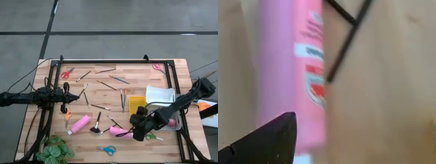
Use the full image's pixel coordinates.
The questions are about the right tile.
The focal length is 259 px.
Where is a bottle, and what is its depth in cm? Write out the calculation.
Pixel: (291, 52)
Edges: (257, 72), (322, 72)
Apparent size = 322 - 257 = 65 px
Physical size ~ 4.5 cm
Depth = focal length * physical size / apparent size = 259 * 4.5 / 65 = 17.9 cm
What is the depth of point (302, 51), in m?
0.178
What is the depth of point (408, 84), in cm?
21.5
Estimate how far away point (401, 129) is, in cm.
20.8
